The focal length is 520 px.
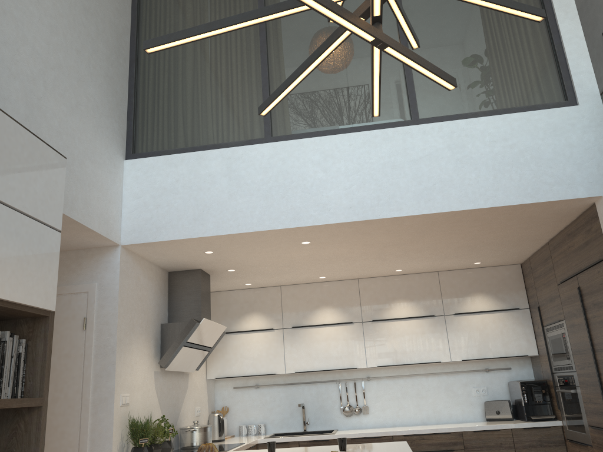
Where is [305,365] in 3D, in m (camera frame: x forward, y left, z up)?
(5.52, -0.04, -1.48)

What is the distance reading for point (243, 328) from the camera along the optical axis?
572cm

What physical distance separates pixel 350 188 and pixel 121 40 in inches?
90.2

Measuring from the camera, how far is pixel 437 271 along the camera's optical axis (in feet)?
18.4

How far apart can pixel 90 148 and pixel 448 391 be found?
4.27 m

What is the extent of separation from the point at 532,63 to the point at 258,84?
2120 mm

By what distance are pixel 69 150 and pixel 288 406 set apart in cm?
368

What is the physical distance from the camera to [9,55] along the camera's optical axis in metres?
2.84

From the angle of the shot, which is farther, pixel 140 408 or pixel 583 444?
pixel 583 444

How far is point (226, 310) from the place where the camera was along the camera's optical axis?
19.1 ft

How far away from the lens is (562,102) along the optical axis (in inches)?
150

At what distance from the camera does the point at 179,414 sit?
4745 mm

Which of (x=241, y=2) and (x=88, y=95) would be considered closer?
(x=88, y=95)

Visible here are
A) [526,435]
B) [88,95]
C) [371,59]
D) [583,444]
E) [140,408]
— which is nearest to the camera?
[371,59]

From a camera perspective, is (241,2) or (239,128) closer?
(239,128)

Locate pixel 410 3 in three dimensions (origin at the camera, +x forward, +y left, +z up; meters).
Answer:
(4.27, -0.89, 1.82)

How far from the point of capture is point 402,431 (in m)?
4.95

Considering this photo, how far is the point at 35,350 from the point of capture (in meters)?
2.38

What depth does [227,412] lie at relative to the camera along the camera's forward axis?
5.74m

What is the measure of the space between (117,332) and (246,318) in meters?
2.15

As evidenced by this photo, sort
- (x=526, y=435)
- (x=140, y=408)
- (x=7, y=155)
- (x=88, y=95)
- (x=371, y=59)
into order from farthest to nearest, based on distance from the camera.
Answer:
(x=526, y=435)
(x=140, y=408)
(x=88, y=95)
(x=7, y=155)
(x=371, y=59)

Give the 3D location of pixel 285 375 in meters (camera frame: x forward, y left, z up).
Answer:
(5.82, 0.18, -1.67)

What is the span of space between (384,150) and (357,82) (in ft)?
2.11
